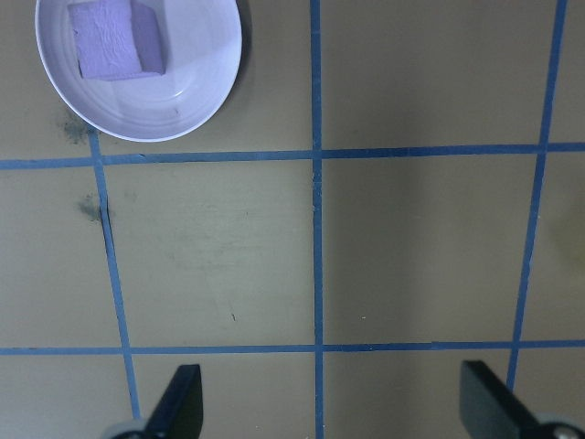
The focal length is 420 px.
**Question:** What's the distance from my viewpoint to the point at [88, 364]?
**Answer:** 537 mm

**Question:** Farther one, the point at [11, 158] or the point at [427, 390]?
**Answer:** The point at [427, 390]

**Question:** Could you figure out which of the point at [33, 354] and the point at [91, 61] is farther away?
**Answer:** The point at [33, 354]

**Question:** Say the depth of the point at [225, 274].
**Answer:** 499 mm

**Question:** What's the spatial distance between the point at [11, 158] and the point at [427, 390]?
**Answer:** 565 mm

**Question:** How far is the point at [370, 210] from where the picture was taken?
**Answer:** 475 mm

